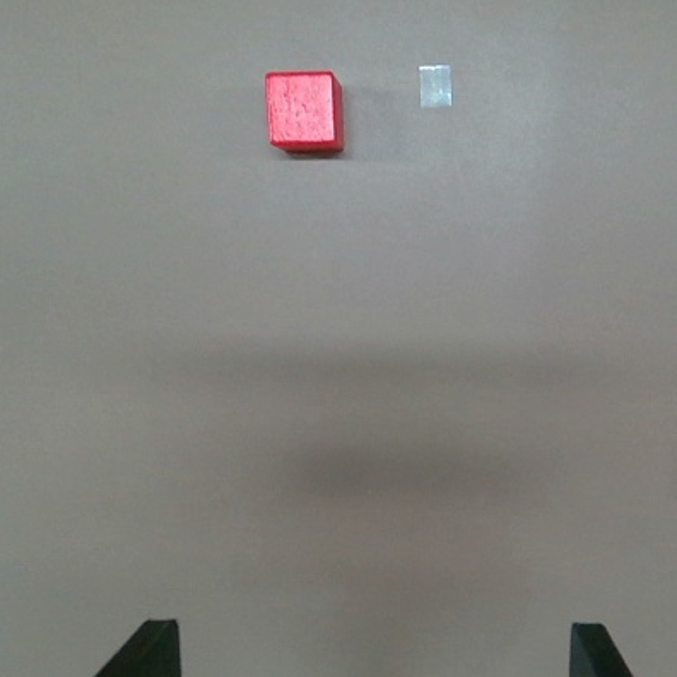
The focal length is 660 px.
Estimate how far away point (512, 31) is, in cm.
50.4
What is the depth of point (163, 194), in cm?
53.2
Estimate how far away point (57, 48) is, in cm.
50.4
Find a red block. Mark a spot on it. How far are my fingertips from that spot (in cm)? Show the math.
Where the fingertips would meet: at (377, 637), depth ≈ 16.4 cm
Red block: at (301, 98), depth ≈ 47.7 cm
Ahead = object depth - fingertip depth = 47.7 - 16.4 = 31.3 cm
Right of the fingertips ≈ -7.5 cm
Down from the fingertips ≈ -27.1 cm
Distance = sqrt(ahead^2 + right^2 + down^2) = sqrt(31.3^2 + (-7.5)^2 + (-27.1)^2) = 42.1 cm
